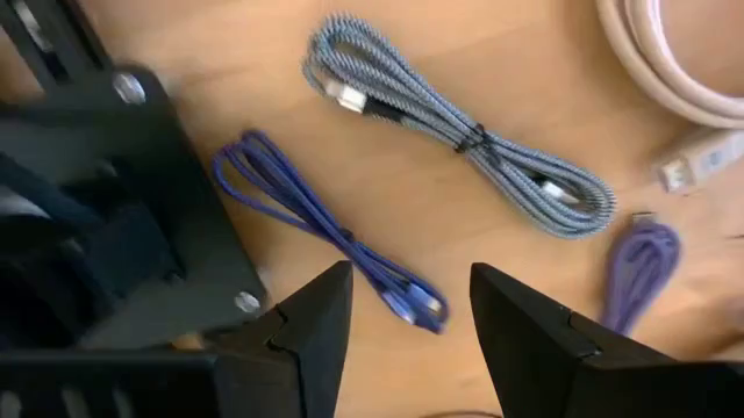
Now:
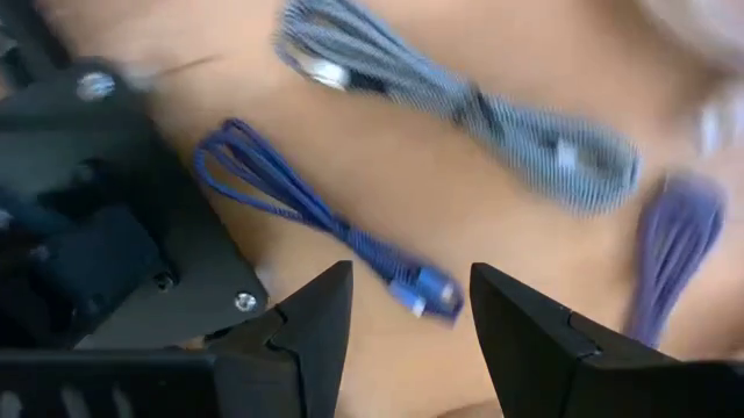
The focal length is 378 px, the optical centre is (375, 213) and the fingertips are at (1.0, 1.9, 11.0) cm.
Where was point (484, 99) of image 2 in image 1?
[487, 136]
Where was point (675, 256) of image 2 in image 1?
[640, 283]
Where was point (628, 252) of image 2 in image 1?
[598, 278]
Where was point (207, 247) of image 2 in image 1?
[215, 247]
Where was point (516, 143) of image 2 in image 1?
[511, 176]
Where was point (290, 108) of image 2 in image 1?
[305, 123]
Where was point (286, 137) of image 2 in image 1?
[300, 151]
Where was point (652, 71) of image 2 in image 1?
[632, 122]
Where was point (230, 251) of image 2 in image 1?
[236, 251]
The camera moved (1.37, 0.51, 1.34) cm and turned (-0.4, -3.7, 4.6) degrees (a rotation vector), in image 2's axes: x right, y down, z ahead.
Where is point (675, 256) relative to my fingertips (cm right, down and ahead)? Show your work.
Match in image 1: (640, 283)
Lens distortion: small
Without the rotation = (640, 283) rotated by (0.4, 3.7, -4.6) degrees = (683, 260)
Shift in x = 683 − 675 = 8 px, too small to triangulate
Estimated depth ≈ 19.1 cm
Right of the camera ≈ 15.4 cm
Down from the camera ≈ 2.2 cm
Offset = (right, down, depth) − fingertips = (15.4, 2.2, 19.1) − (1.0, 1.9, 11.0) = (14.4, 0.3, 8.1) cm
Between the fingers? no
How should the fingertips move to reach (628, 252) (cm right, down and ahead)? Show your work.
Match in image 1: (598, 278)
Lens distortion: small
Without the rotation = (598, 278) rotated by (0.4, 3.7, -4.6) degrees = (637, 258)
Shift in x = 637 − 628 = 9 px, too small to triangulate
Estimated depth ≈ 19.7 cm
Right of the camera ≈ 13.4 cm
Down from the camera ≈ 2.1 cm
Offset = (right, down, depth) − fingertips = (13.4, 2.1, 19.7) − (1.0, 1.9, 11.0) = (12.4, 0.2, 8.7) cm
Between the fingers? no
